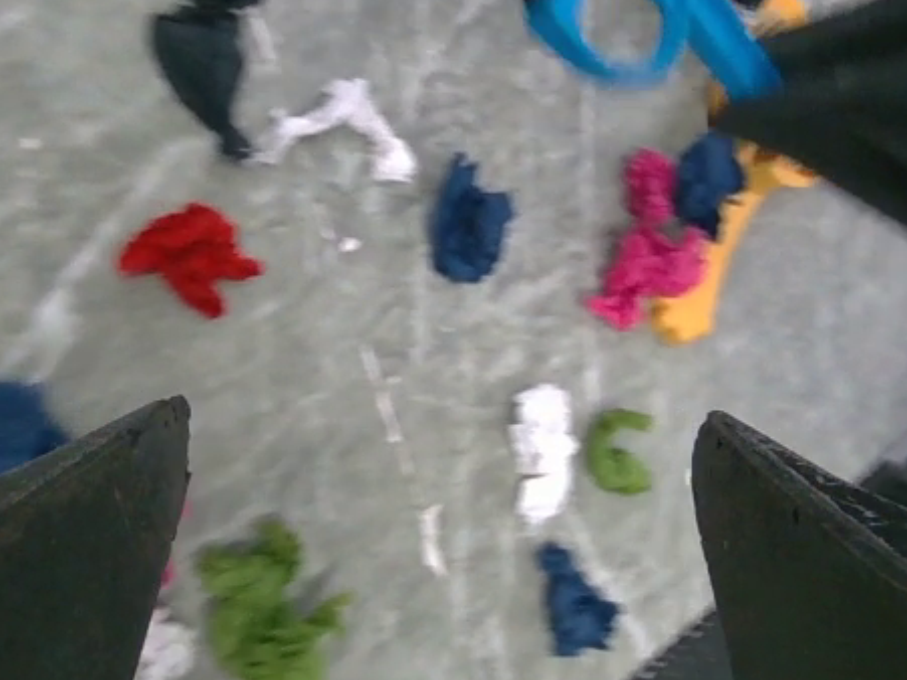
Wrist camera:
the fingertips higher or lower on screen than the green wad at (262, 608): higher
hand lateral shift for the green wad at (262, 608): left: 3 inches
